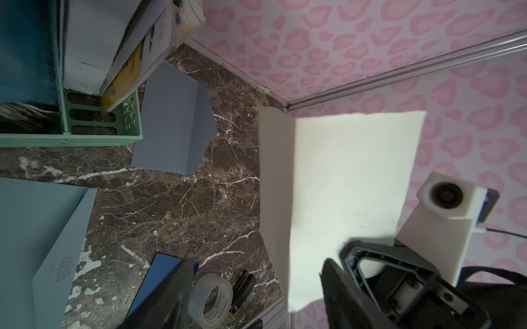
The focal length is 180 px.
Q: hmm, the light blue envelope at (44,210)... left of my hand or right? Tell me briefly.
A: left
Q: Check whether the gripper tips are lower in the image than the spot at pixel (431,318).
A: No.
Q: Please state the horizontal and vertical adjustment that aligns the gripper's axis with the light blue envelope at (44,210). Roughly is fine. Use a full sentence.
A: It's 303 mm to the left and 85 mm down in the gripper's frame.
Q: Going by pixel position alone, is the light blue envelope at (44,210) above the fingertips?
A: Yes.
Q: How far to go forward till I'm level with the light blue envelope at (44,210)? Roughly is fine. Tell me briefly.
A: 143 mm along the approach axis.
